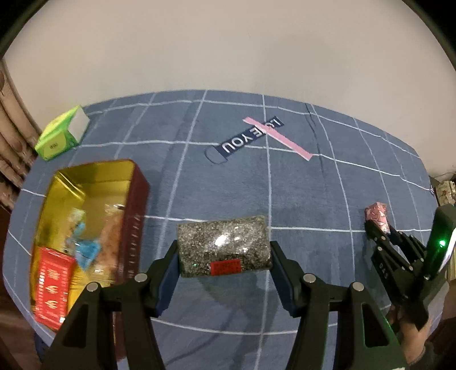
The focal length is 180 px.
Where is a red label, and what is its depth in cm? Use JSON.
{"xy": [231, 266], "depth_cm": 9.7}
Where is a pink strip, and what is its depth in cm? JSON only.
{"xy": [268, 130], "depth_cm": 28.2}
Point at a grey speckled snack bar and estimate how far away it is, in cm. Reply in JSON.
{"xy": [205, 243], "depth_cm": 10.3}
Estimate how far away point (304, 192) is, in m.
0.23
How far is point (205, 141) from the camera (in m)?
0.27
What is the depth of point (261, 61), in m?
0.28
